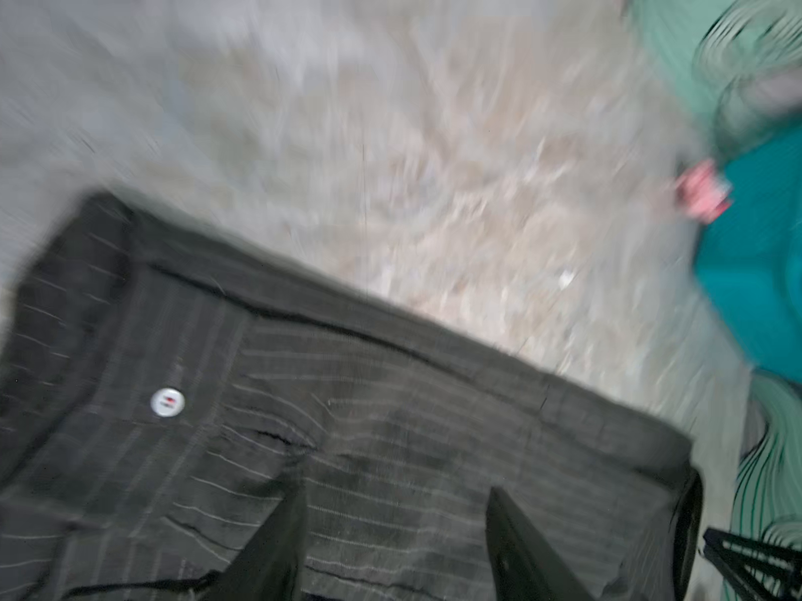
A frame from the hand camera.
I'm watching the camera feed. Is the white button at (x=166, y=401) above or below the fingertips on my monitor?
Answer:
above
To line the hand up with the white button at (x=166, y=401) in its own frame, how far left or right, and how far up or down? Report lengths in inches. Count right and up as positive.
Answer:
[-4.5, -1.1]
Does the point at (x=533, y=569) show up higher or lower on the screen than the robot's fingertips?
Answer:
lower
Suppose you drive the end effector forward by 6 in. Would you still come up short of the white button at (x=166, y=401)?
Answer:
no
